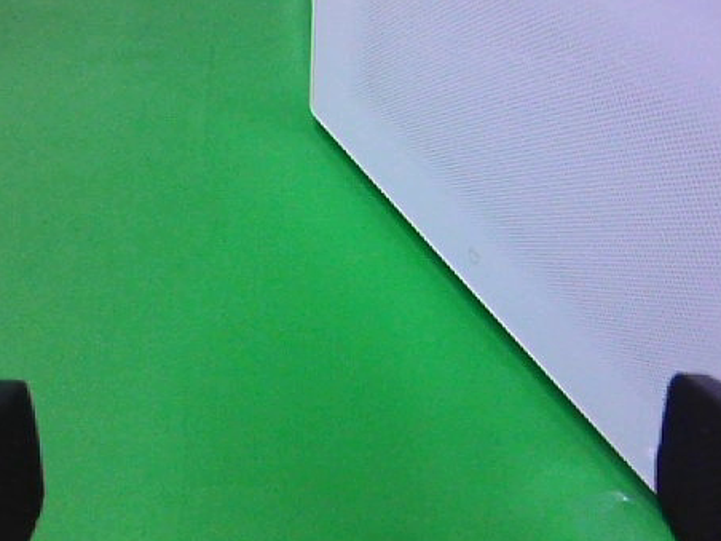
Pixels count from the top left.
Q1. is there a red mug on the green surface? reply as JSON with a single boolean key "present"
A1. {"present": false}

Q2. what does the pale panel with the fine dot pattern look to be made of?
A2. It looks like hard plastic or painted metal.

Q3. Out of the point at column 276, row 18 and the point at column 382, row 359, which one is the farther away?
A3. Farther: the point at column 276, row 18

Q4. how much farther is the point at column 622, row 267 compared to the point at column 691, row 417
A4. Around 9.2 inches, I think.

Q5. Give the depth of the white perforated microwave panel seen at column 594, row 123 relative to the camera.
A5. 12.8 inches.

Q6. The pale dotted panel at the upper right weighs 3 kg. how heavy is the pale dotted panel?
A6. The pale dotted panel weighs 3 kg.

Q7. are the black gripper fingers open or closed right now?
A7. open, spread apart

